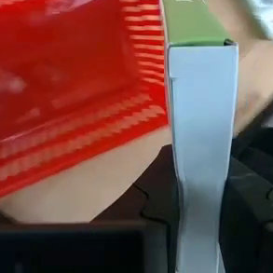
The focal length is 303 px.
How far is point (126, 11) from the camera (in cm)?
23.4
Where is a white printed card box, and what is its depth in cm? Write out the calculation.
Pixel: (198, 96)
Opposite edges: (171, 127), (232, 124)
Span in the image = √((232 - 171)² + (127 - 124)²) = 61 px
Physical span ≈ 1.4 cm
Distance from the camera = focal length × physical span / span in the image = 303 × 1.4 / 61 = 7.0 cm
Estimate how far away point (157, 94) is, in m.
0.244
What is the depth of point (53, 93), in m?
0.231
